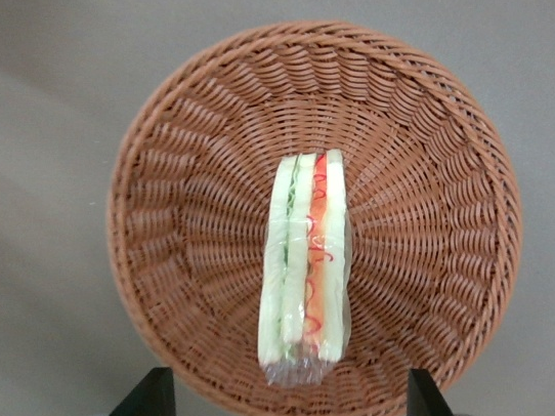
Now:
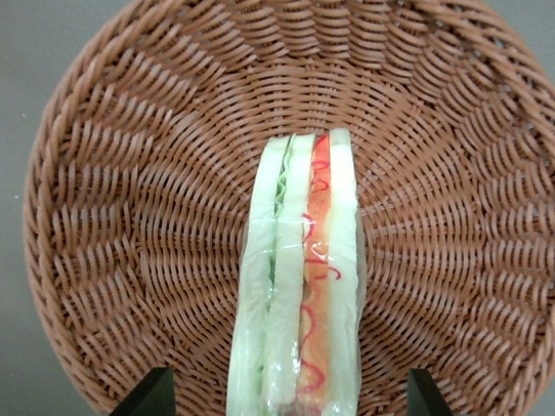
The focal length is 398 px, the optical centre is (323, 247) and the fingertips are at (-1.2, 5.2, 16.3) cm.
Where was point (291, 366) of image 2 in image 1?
[299, 317]
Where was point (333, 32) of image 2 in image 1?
[328, 76]
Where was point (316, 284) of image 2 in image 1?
[316, 264]
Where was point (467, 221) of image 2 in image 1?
[435, 215]
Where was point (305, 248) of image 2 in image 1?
[308, 240]
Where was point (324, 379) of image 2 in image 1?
[320, 326]
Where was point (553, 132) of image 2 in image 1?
[489, 152]
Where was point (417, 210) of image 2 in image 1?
[395, 208]
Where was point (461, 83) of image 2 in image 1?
[424, 113]
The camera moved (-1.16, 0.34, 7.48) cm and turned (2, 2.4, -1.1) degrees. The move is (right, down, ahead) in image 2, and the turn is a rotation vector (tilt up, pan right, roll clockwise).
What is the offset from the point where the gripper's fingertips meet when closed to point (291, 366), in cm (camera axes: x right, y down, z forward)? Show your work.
Same point in image 1: (299, 317)
Lens distortion: small
Without the rotation = (299, 317) rotated by (-2, -2.4, 1.1) degrees = (281, 331)
Parallax in y = 331 − 366 = -35 px
Pixels from centre = 331 − 247 = 84 px
Depth = (focal length × move down − pixels from centre × move ahead) ÷ parallax = (398 × 0.34 − 84 × 7.48) ÷ (-35) = (135.32 − 628.32) ÷ (-35) = -493 ÷ (-35) = 14.1 cm
Right of the camera = (x − centre x) × depth ÷ focal length = (291 − 323) × 14.1 ÷ 398 = -1.1 cm
Down from the camera = (y − centre y) × depth ÷ focal length = (366 − 247) × 14.1 ÷ 398 = 4.2 cm
From the fingertips = (right, down, depth) − fingertips = (-1.1, 4.2, 14.1) − (-1.2, 5.2, 16.3) = (0.1, -1.0, -2.2) cm
Would closing now pinch that exact spot? maybe
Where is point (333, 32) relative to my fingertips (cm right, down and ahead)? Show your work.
Same point in image 1: (328, 76)
Lens distortion: small
Without the rotation = (328, 76) rotated by (-2, -2.4, 1.1) degrees = (314, 92)
Parallax in y = 92 − 32 = 60 px
Pixels from centre = 92 − 247 = -155 px
Depth = (focal length × move down − pixels from centre × move ahead) ÷ parallax = (398 × 0.34 − (-155) × 7.48) ÷ 60 = (135.32 − (-1159.4)) ÷ 60 = 1294.72 ÷ 60 = 21.6 cm
Right of the camera = (x − centre x) × depth ÷ focal length = (333 − 323) × 21.6 ÷ 398 = 0.5 cm
Down from the camera = (y − centre y) × depth ÷ focal length = (32 − 247) × 21.6 ÷ 398 = -11.7 cm
From the fingertips = (right, down, depth) − fingertips = (0.5, -11.7, 21.6) − (-1.2, 5.2, 16.3) = (1.7, -16.9, 5.3) cm
Would closing now pinch that exact spot? no
